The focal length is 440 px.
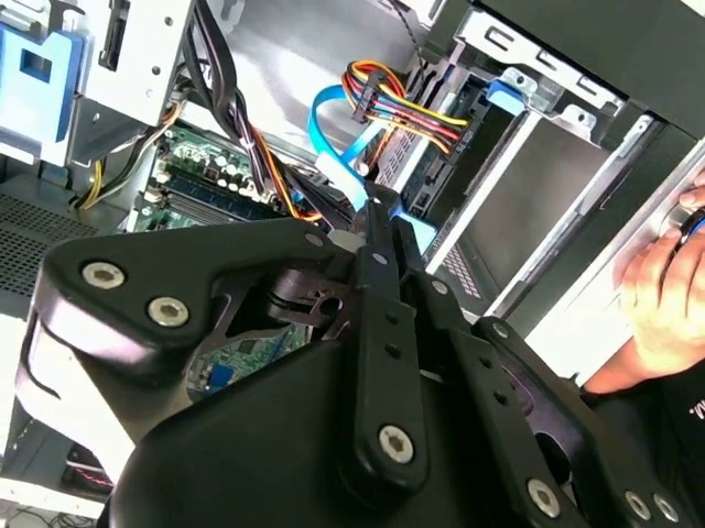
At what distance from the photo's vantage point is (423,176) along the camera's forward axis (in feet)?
0.732

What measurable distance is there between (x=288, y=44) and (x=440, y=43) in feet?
0.605

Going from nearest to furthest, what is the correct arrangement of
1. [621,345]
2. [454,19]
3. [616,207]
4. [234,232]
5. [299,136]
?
1. [234,232]
2. [454,19]
3. [616,207]
4. [299,136]
5. [621,345]

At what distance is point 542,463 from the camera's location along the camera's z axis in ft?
0.239

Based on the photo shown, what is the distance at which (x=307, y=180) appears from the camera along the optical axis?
1.031 feet

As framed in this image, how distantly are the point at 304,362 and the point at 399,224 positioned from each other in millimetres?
82

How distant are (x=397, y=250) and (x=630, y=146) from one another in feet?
0.439

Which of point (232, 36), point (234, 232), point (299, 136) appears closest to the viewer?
point (234, 232)

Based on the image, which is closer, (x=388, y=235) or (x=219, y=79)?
(x=388, y=235)

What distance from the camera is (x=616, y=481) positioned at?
3.22 inches

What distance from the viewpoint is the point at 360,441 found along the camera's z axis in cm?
6.2

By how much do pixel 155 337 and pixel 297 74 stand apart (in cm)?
30.8

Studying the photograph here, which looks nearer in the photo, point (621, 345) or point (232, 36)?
point (232, 36)

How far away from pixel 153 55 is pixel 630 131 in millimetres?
209

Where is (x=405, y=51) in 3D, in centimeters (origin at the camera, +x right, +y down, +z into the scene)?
(4.1, -15.8, 32.5)

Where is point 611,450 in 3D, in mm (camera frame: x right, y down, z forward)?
(54, 39, 90)

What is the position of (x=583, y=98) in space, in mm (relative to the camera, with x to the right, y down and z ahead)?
(100, -70, 186)

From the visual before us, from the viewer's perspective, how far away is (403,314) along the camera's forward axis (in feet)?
0.318

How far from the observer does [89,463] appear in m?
0.316

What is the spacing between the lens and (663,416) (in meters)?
0.538

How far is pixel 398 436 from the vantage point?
0.065 meters

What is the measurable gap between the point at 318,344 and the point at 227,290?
0.023 meters

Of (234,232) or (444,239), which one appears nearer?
(234,232)
